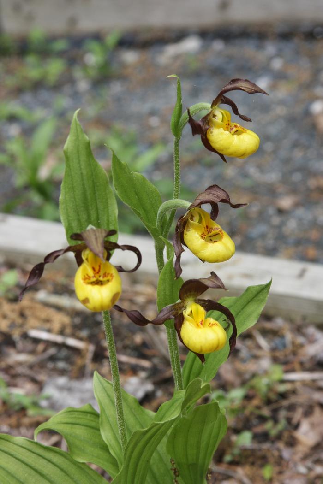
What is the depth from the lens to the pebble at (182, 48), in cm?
185.0
